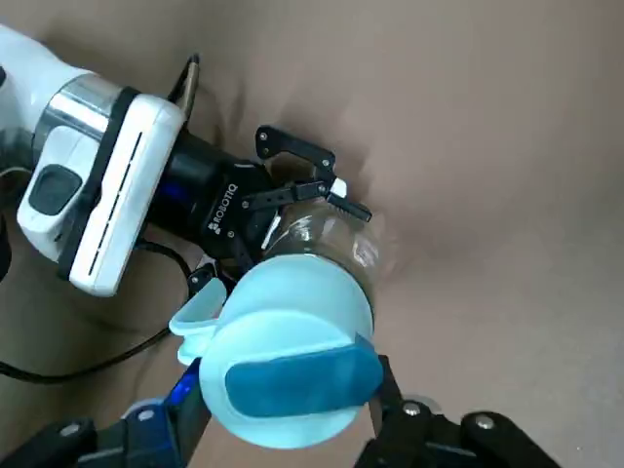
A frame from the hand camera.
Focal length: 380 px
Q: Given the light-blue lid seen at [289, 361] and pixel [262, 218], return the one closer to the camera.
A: The light-blue lid seen at [289, 361], I think.
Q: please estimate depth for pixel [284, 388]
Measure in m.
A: About 0.124 metres.
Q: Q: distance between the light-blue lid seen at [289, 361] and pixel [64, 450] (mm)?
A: My estimate is 61 millimetres.
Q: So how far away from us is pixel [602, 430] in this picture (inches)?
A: Maybe 12.6 inches.
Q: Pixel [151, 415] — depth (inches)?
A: That's 4.0 inches.
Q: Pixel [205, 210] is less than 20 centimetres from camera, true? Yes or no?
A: no
